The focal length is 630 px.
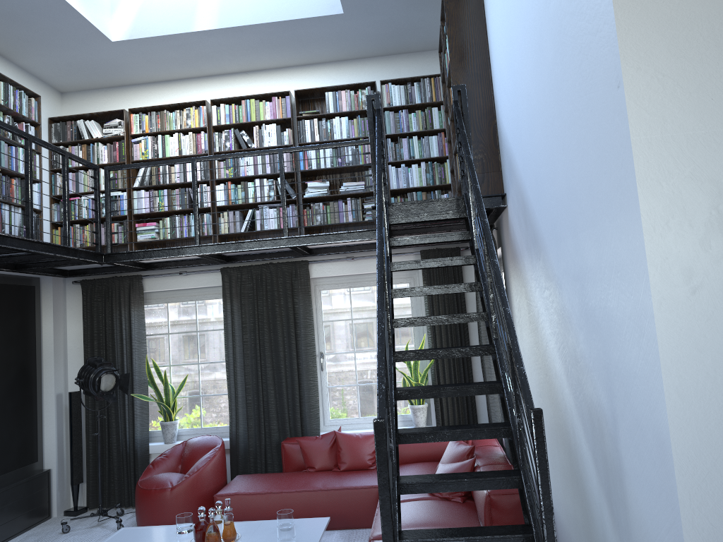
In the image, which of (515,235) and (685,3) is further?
(515,235)

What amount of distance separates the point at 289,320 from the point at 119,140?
2.71 m

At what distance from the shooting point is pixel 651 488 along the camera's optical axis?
1932 millimetres

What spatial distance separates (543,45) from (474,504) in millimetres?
3239

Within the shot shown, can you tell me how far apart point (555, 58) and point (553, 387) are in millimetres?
1689

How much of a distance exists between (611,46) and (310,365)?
195 inches

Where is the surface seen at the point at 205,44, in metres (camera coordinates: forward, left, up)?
(6.16, 1.53, 1.98)

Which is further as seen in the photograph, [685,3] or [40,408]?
[40,408]

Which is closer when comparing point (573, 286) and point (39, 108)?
point (573, 286)

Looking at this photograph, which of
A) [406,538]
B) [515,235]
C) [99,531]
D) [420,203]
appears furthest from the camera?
[99,531]

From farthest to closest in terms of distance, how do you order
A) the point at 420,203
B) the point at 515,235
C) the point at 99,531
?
the point at 99,531 → the point at 420,203 → the point at 515,235

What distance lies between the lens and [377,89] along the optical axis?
6.64 metres

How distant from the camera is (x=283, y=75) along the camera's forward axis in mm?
6845

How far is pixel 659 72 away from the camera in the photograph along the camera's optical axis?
1.85m

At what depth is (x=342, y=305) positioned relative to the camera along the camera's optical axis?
6.65 m

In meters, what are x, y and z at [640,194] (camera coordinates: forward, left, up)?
(1.82, -0.81, 0.15)

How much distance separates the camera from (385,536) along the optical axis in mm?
2208

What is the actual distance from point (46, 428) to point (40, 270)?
5.31 feet

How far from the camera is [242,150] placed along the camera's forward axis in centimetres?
652

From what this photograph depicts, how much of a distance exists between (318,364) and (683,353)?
16.7ft

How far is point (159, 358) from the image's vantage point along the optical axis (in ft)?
22.2

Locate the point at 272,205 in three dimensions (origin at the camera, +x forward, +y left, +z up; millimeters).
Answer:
(6422, 917, 413)

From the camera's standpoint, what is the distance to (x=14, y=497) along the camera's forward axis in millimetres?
5753
